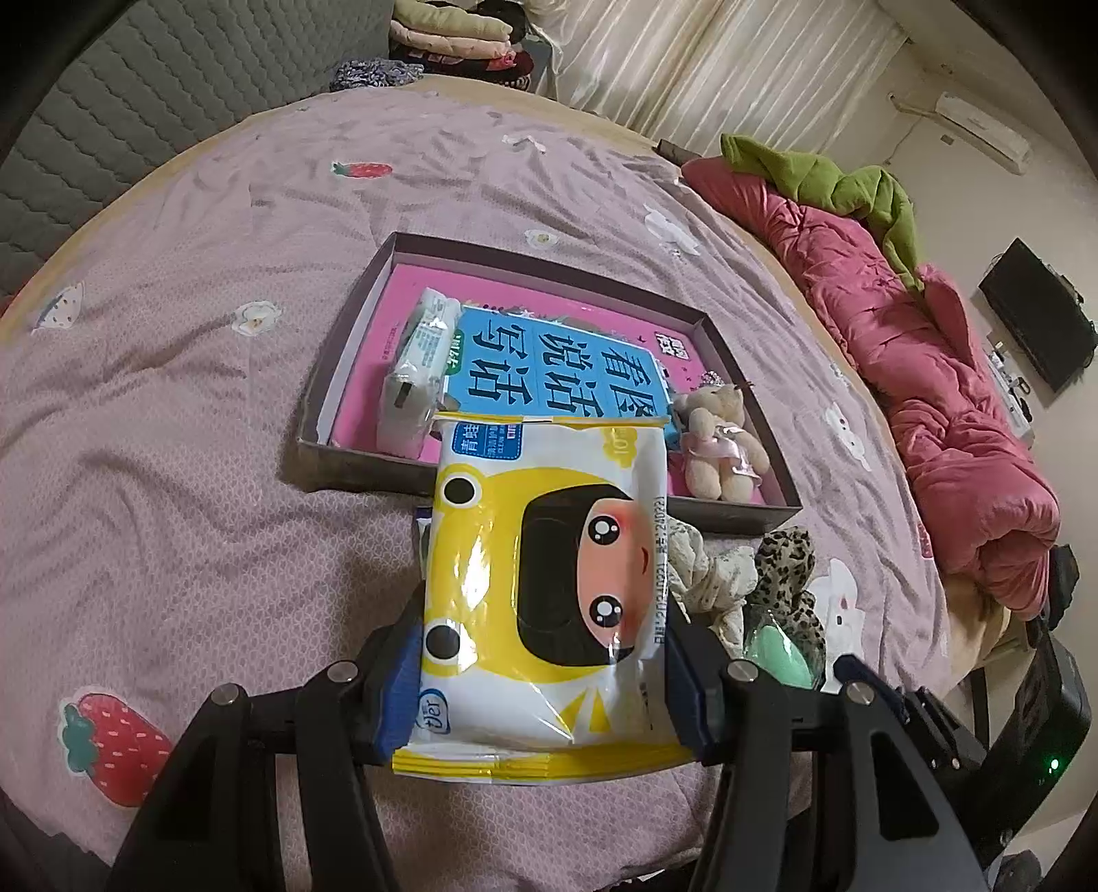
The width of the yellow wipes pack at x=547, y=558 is six centimetres.
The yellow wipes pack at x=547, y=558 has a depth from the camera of eleven centimetres.
